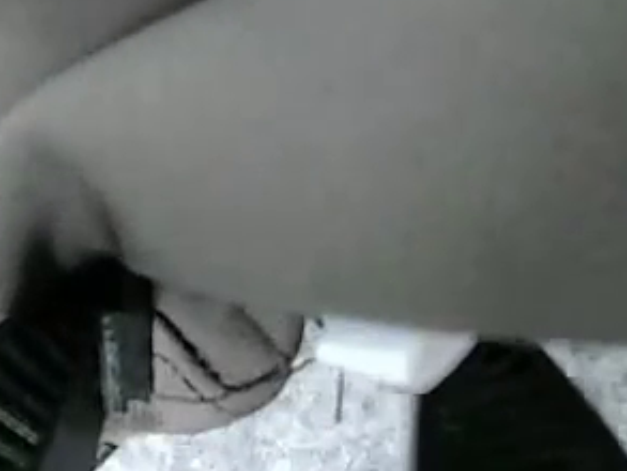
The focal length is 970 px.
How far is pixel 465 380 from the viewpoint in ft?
0.357

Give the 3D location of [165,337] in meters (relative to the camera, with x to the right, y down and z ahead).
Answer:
(-0.020, 0.014, 0.130)

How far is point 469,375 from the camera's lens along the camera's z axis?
0.110m

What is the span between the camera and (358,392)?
0.149 m

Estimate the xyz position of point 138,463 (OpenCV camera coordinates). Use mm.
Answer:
(-27, 35, 151)

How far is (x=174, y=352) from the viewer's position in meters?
0.131

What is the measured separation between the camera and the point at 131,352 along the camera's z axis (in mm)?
123

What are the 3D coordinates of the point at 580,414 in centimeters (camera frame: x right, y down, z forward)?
(2.6, 1.7, 10.4)

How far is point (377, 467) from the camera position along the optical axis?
0.515 ft

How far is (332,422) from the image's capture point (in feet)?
0.496

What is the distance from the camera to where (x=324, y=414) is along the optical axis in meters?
0.150

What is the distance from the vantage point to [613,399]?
15.5 cm
